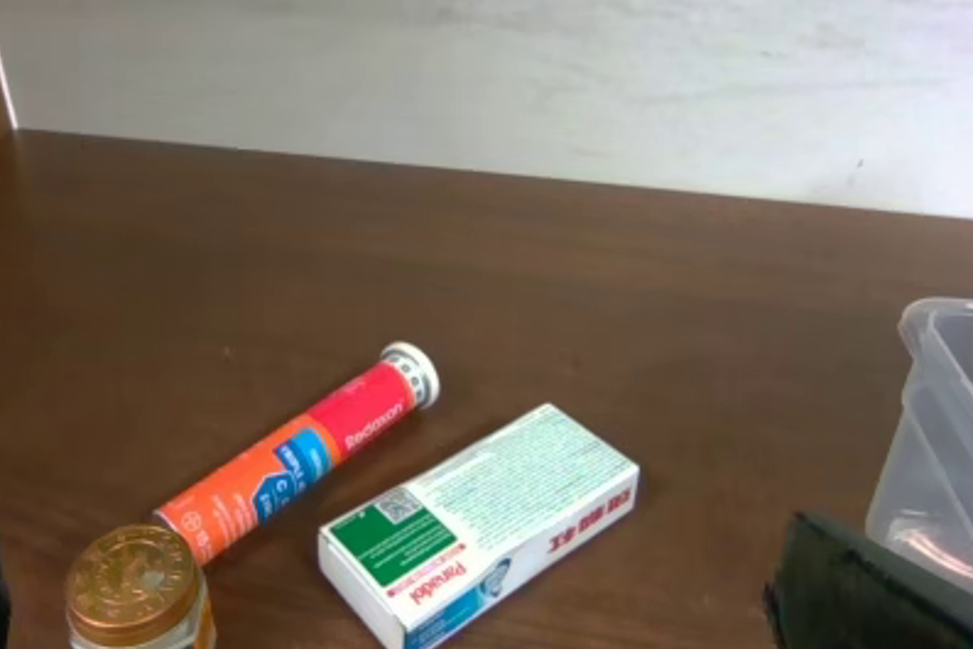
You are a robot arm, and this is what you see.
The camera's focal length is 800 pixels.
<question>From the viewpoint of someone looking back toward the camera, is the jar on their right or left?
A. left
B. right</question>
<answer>B</answer>
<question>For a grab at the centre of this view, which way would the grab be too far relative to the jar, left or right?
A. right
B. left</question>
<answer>A</answer>
